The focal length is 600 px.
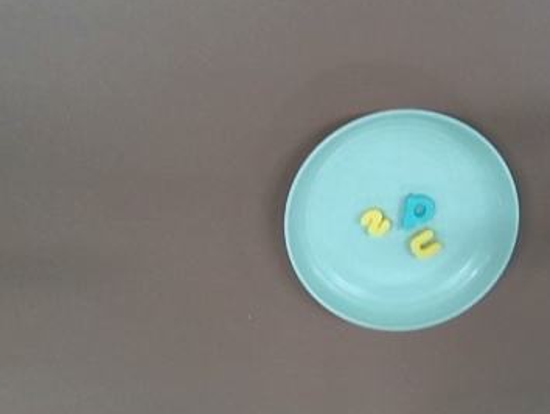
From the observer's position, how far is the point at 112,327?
583mm

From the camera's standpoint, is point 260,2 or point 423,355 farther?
point 423,355

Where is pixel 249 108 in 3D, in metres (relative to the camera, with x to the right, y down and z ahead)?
(-0.019, -0.080, 0.502)

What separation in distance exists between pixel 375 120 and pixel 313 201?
0.283 feet

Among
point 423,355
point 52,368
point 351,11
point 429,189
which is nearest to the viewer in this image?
point 351,11

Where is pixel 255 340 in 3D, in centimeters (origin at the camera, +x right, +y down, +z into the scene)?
(-1.8, 12.7, 57.5)

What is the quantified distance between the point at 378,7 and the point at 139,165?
235 mm

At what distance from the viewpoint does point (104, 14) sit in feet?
1.60

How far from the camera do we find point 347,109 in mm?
495

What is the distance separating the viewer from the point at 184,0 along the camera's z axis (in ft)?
1.57

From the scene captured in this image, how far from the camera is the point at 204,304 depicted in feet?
1.86

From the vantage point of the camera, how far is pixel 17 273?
0.57 meters

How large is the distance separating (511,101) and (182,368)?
39.1 centimetres

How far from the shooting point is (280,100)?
497 mm

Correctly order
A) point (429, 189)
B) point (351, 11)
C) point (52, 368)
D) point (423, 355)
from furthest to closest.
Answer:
1. point (52, 368)
2. point (423, 355)
3. point (429, 189)
4. point (351, 11)

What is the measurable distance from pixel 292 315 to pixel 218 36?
0.25m

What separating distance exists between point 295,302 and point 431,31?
0.866 ft

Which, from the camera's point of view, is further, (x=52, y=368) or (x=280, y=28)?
(x=52, y=368)

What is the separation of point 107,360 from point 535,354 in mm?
416

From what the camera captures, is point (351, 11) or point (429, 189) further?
point (429, 189)

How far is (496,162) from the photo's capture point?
0.48m

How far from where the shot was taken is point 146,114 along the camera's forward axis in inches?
20.16

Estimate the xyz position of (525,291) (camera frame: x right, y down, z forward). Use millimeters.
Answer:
(234, 79, 533)
